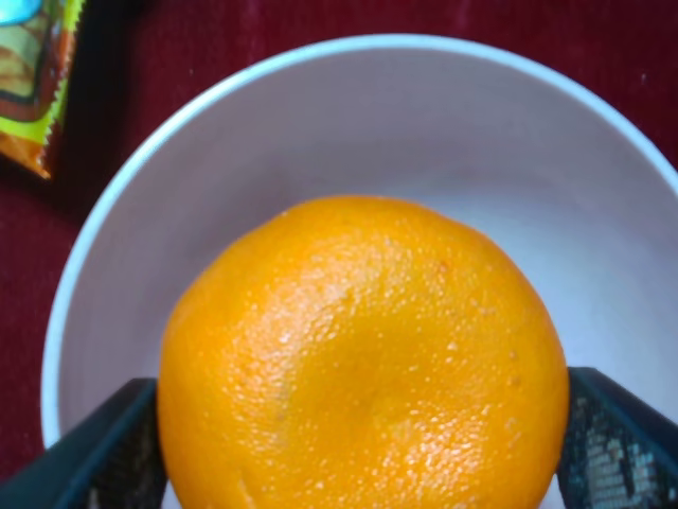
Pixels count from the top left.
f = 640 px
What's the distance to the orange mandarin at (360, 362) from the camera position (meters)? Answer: About 0.090 m.
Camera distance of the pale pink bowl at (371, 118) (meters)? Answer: 0.165 m.
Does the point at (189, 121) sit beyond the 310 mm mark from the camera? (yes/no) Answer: no
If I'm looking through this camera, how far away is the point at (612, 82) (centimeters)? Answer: Close to 22.2 cm.
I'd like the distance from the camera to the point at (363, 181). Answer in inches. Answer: It's 7.3 in away.
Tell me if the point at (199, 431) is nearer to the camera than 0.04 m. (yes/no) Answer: no
